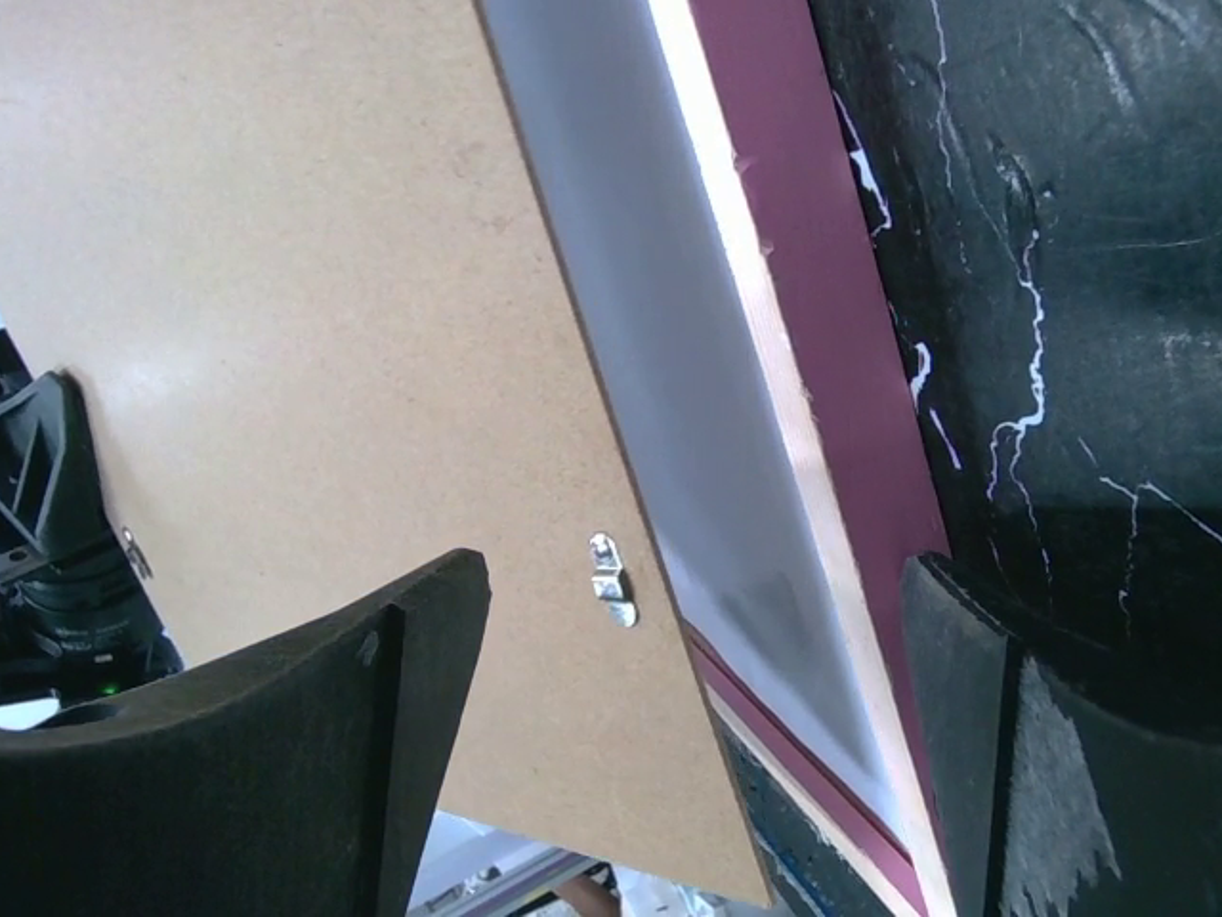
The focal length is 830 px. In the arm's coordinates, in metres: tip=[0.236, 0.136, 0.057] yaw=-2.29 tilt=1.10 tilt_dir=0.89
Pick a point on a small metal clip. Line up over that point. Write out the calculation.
Small metal clip: pixel (610, 591)
Spot straight below the gripper: (803, 514)
Error right in the image ≈ -0.019 m
Error up in the image ≈ -0.031 m
Image right, in the arm's axes = (cos(yaw), sin(yaw)) = (cos(-2.29), sin(-2.29)) = (-0.659, -0.752)
Image up, in the arm's axes = (-sin(yaw), cos(yaw)) = (0.752, -0.659)
Move = error right × image right + error up × image up = -0.019 × (-0.659, -0.752) + (-0.031) × (0.752, -0.659) = (-0.011, 0.035) m
Goal = tip + move = (0.236, 0.136) + (-0.011, 0.035) = (0.225, 0.171) m
Length of the move = √((-0.011)² + 0.035²) = 0.037 m
Lined up before moving (within 0.02 m)? 0.037 ≥ 0.02, so no
